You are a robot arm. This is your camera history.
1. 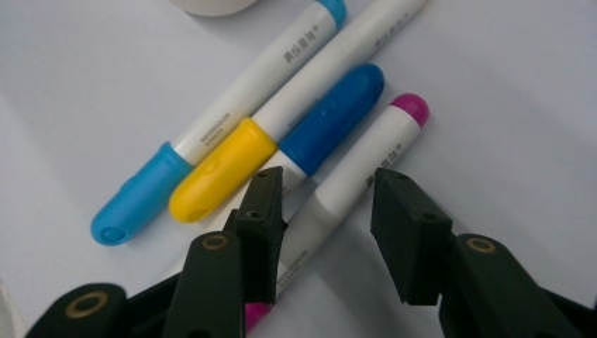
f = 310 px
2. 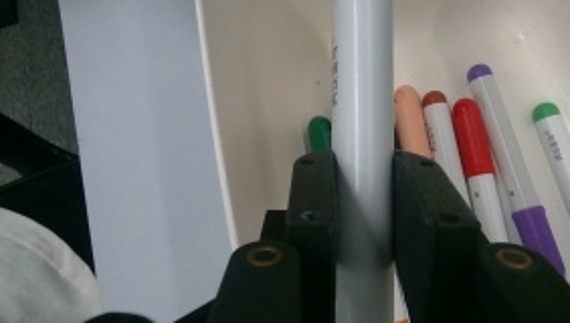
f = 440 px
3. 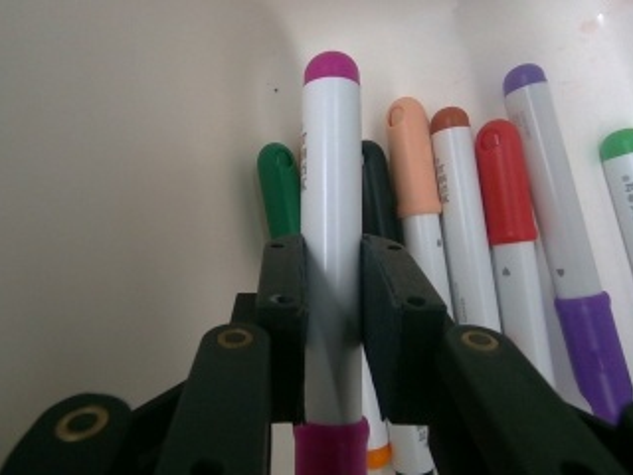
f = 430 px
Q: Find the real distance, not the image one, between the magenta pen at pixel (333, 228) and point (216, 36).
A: around 8.7 cm
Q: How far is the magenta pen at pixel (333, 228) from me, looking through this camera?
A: around 10.6 cm
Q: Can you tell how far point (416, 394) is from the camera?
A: around 7.9 cm
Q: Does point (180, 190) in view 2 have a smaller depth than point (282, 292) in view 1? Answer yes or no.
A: no
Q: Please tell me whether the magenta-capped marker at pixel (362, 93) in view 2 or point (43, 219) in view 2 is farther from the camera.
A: point (43, 219) in view 2
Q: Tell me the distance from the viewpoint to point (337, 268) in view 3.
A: around 10.5 cm
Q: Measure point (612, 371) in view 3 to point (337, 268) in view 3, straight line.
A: around 11.5 cm
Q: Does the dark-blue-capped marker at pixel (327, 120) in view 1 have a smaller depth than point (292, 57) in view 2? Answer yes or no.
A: yes
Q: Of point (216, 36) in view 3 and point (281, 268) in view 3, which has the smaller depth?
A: point (281, 268) in view 3
